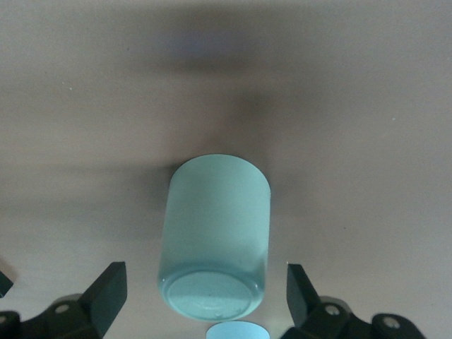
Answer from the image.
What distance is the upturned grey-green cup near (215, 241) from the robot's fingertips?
37 millimeters
